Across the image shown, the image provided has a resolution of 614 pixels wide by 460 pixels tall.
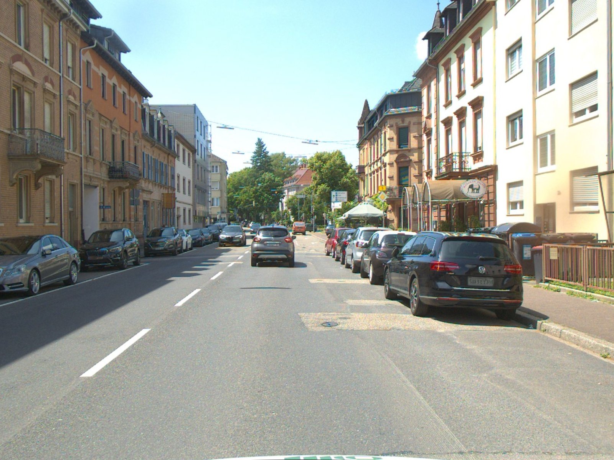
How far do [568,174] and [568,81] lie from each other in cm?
292

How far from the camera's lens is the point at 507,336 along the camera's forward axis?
9.03 meters

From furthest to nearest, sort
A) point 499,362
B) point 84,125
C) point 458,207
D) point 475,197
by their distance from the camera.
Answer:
point 458,207 > point 84,125 > point 475,197 > point 499,362

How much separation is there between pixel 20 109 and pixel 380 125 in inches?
1631

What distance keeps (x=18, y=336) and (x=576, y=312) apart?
29.7ft

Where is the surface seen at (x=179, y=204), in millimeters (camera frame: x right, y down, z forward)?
(-12677, -2452, 61296)

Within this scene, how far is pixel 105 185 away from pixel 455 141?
19986mm

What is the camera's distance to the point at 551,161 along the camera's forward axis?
22.6 meters

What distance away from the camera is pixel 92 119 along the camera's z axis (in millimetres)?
32999

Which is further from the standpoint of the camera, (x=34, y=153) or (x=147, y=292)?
(x=34, y=153)

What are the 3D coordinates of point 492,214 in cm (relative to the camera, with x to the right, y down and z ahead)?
(841, -66, 2810)

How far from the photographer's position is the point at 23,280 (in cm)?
1479

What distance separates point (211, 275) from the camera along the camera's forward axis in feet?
64.3

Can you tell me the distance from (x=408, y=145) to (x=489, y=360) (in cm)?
4883

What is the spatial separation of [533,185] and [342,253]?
7986mm

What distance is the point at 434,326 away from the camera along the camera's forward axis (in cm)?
997

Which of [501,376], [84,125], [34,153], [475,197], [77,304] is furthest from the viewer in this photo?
[84,125]

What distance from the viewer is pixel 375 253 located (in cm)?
1747

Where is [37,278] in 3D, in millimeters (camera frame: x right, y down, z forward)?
(-6720, 1150, 15408)

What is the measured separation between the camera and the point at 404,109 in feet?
182

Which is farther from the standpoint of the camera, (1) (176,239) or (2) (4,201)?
(1) (176,239)

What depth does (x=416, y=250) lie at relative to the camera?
1014 centimetres

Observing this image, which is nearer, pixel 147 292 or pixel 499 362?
pixel 499 362
